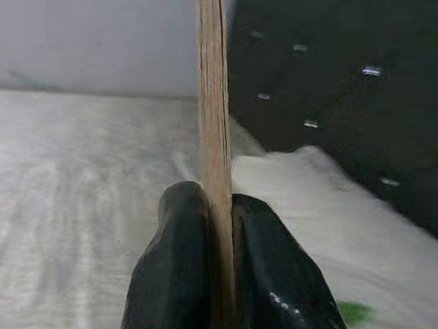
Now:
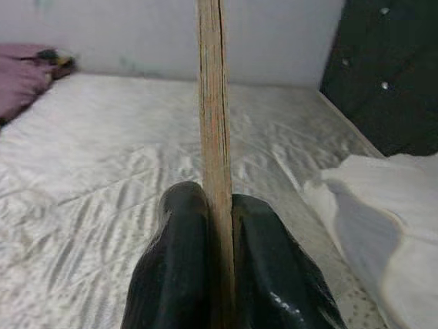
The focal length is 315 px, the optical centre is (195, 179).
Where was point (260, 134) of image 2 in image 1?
[162, 142]
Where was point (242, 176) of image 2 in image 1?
[144, 182]
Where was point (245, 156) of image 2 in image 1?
[149, 163]
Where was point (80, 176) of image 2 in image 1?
out of view
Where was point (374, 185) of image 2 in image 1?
[253, 179]
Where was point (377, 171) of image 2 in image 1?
[256, 167]
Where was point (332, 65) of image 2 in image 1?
hidden
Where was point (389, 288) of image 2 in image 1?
hidden
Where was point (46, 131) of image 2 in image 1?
out of view
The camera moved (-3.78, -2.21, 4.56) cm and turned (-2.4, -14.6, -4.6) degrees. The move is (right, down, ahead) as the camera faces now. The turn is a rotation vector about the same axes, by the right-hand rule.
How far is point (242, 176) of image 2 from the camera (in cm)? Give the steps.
In image 1: (144, 182)
Lens distortion: small
Without the rotation = (144, 182) rotated by (2.4, 14.6, 4.6) degrees = (225, 168)
Shift in x = 225 - 242 = -17 px
Pixels from centre = 225 - 195 = 30 px
Depth = (focal length · move right - pixels from centre · move ahead) / shift = (315 · (-3.78) - 30 · 4.56) / (-17) = (-1190.7 - 136.8) / (-17) = -1327.5 / (-17) = 78.1 cm
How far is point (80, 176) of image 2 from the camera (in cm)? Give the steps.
In image 1: out of view, so can't triangulate
Estimated depth ≈ 73.2 cm
